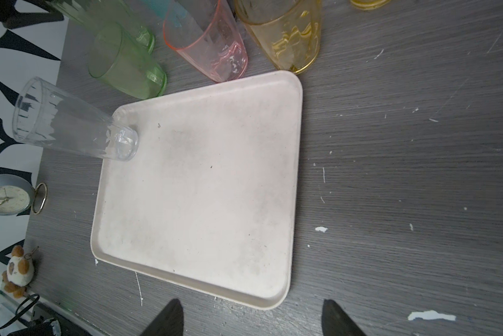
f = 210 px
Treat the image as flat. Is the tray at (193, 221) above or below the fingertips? Above.
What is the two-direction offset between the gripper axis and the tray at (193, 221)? Left by 93 mm / down by 87 mm.
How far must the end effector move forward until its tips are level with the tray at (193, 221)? 190 mm.
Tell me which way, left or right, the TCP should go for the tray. Left.
